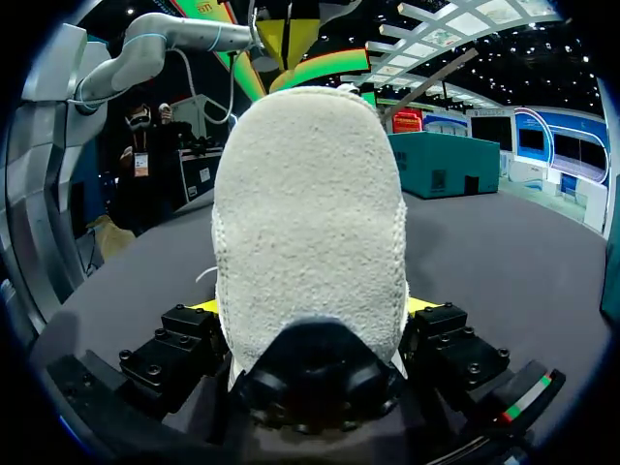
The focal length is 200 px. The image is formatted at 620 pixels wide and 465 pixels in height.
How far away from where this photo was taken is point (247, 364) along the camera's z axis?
0.057 metres

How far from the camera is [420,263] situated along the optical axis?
7.07 inches

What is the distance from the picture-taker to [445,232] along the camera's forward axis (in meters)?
0.235

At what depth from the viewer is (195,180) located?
1.939 m

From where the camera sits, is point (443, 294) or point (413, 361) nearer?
point (413, 361)

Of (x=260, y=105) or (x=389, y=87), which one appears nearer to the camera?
(x=260, y=105)

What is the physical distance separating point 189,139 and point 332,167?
2.397 meters

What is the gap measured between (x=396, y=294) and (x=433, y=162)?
1.294 feet

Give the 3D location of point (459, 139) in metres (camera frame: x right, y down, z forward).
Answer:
(0.320, -0.182, 0.343)

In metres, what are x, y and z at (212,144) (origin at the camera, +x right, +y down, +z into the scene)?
(-1.314, -1.006, 2.292)

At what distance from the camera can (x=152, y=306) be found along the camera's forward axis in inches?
5.37

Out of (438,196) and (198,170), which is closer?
(438,196)

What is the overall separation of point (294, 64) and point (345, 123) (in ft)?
0.270

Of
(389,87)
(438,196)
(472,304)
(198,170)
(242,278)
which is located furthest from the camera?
(389,87)

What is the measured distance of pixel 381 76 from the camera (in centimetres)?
588.1

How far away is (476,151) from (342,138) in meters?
0.500

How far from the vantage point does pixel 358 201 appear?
2.38 inches

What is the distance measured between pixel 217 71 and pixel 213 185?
15.503 ft

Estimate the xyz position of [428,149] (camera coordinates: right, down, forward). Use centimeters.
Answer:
(22.9, -14.7, 34.9)

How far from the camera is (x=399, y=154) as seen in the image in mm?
457

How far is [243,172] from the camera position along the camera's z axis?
0.061 metres

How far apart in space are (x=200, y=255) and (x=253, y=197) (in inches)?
8.70

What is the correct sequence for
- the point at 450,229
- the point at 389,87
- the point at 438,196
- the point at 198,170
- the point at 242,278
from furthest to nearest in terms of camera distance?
1. the point at 389,87
2. the point at 198,170
3. the point at 438,196
4. the point at 450,229
5. the point at 242,278
